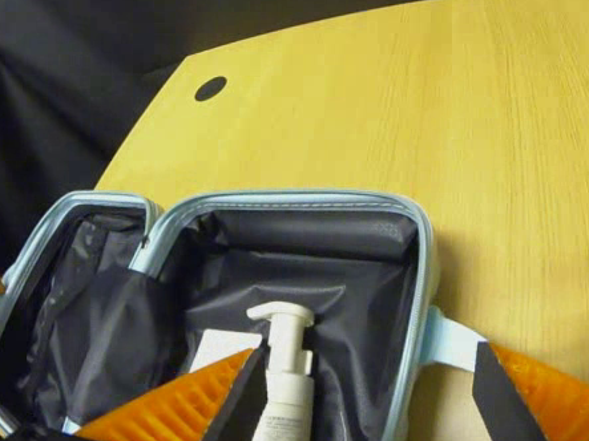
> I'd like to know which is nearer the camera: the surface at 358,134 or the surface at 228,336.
The surface at 228,336.
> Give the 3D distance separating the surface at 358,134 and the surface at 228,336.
25.0 centimeters.
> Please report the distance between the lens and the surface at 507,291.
25.9 centimeters.
